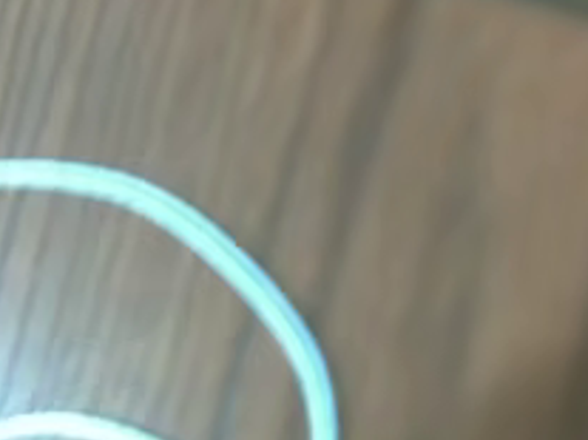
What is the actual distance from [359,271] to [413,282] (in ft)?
0.046

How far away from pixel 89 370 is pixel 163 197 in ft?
0.149

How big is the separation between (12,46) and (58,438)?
97mm

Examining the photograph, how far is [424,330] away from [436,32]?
3.12 inches

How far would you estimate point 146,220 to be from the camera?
0.228 metres

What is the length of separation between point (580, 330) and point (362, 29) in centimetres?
9.6

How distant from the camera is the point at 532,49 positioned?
0.249 m

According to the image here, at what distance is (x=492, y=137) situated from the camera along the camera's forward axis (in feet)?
0.794

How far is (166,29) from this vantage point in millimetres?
240

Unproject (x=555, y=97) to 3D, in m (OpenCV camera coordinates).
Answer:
(0.070, -0.032, 0.247)

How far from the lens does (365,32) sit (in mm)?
245

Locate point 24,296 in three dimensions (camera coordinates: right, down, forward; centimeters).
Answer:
(-6.4, 1.8, 22.1)

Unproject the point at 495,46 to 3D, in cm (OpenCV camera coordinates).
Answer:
(5.4, -4.6, 24.8)

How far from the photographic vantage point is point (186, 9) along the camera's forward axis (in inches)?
9.52

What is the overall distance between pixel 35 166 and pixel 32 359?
1.84 inches

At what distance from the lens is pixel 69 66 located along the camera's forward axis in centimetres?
23.5

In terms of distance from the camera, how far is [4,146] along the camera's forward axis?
22.9cm

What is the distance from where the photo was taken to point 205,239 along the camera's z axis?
0.228 meters
